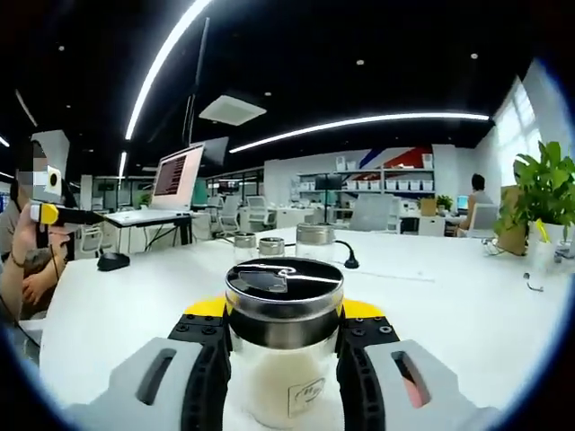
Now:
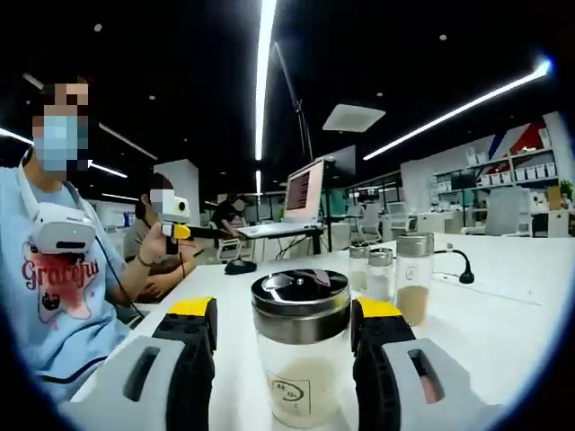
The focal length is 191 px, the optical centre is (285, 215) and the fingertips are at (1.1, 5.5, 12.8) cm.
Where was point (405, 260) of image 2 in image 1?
[305, 248]
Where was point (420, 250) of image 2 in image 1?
[321, 239]
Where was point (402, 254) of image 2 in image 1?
[303, 242]
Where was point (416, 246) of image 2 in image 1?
[318, 235]
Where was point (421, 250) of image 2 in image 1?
[323, 239]
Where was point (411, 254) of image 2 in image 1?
[313, 242]
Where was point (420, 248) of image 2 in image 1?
[322, 237]
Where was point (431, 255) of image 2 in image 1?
[332, 243]
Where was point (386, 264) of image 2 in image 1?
[278, 253]
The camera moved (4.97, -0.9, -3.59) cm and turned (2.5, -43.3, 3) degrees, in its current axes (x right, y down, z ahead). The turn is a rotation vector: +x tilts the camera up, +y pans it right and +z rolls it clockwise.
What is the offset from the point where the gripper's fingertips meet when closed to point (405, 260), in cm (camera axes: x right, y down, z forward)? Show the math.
Match in image 1: (305, 248)
Lens distortion: too large to triangulate
Depth ≈ 20.1 cm
Right of the camera ≈ 15.1 cm
Down from the camera ≈ 5.8 cm
From the fingertips = (right, down, depth) - fingertips = (15.1, 5.8, 20.1) - (1.1, 5.5, 12.8) = (14.0, 0.3, 7.3) cm
Between the fingers? no
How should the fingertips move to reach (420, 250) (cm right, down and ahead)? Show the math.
Match in image 1: (321, 239)
Lens distortion: too large to triangulate
Depth ≈ 18.6 cm
Right of the camera ≈ 16.3 cm
Down from the camera ≈ 4.4 cm
From the fingertips = (right, down, depth) - fingertips = (16.3, 4.4, 18.6) - (1.1, 5.5, 12.8) = (15.2, -1.1, 5.8) cm
Between the fingers? no
